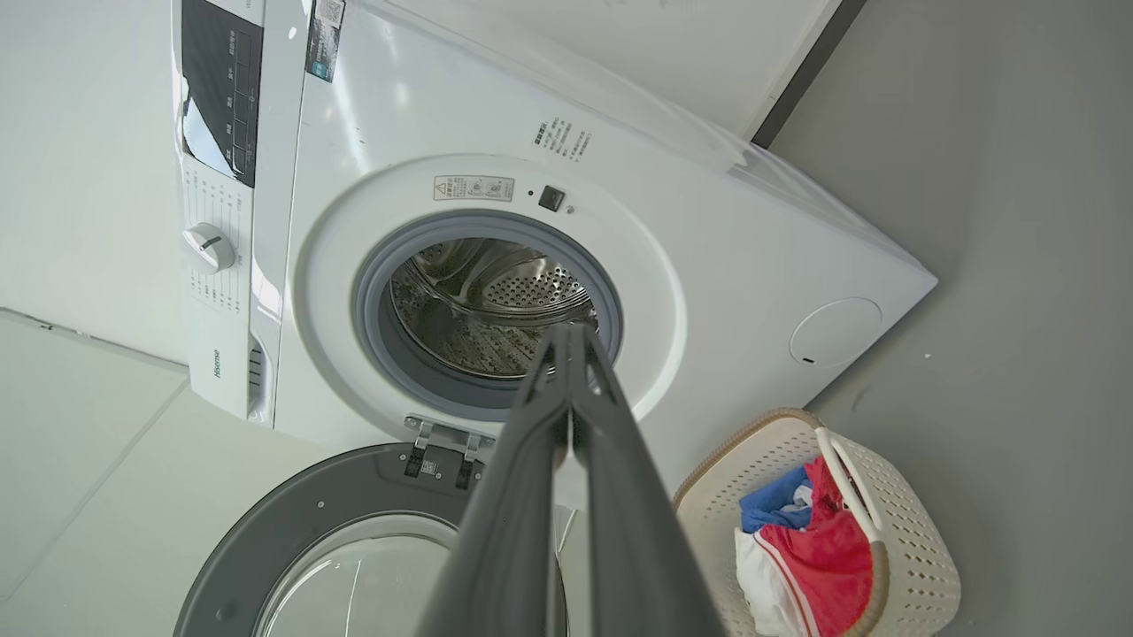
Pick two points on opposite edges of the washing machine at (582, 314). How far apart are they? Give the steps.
Physical span ≈ 90.3 cm
Edge pixels: (187, 317), (904, 312)
Span in pixels = √((904 - 187)² + (317 - 312)²) = 717 px
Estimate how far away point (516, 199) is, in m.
0.46
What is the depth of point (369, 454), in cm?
61.1
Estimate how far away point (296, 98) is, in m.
0.39
